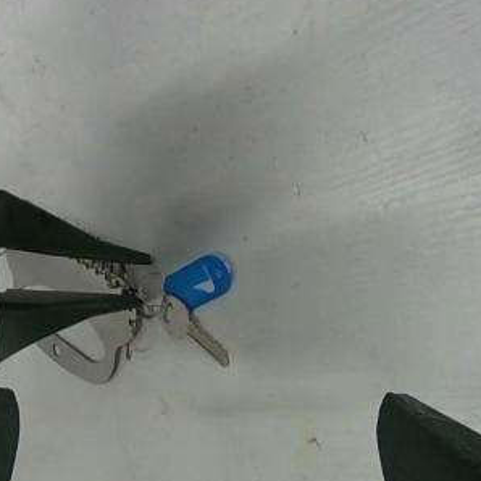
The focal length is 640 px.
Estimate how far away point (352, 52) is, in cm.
26.0
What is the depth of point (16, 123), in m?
0.433
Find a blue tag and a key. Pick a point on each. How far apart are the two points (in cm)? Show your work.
Blue tag: at (204, 280), depth ≈ 32.5 cm
Key: at (178, 320), depth ≈ 34.8 cm
Gap in the image plane ≈ 2.5 cm
Depth gap = 34.8 - 32.5 = 2.3 cm
Straight-line distance = sqrt(gap in the image plane^2 + depth gap^2) = sqrt(2.5^2 + 2.3^2) = 3.4 cm
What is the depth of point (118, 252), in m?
0.332
